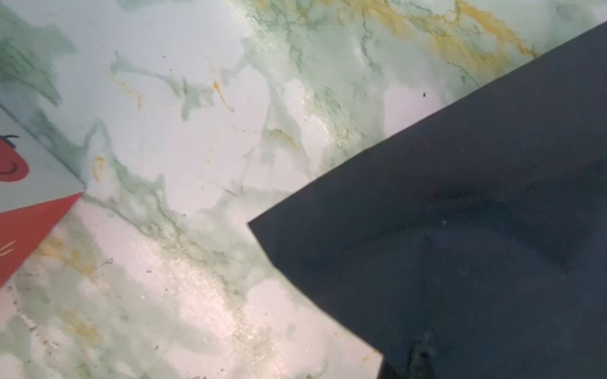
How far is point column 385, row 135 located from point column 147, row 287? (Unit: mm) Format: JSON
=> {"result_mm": 147}
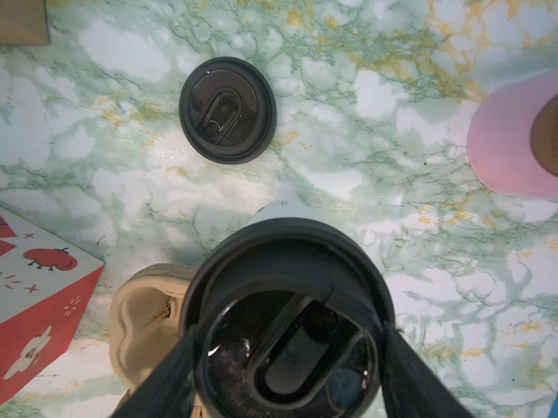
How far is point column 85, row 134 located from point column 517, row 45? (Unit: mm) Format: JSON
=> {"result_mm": 436}
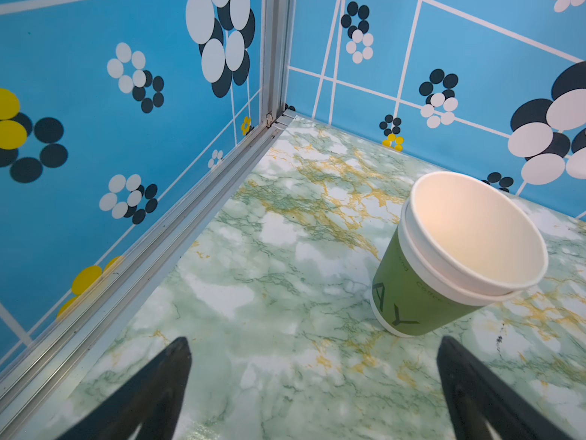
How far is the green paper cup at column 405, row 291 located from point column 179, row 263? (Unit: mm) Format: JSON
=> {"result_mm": 207}
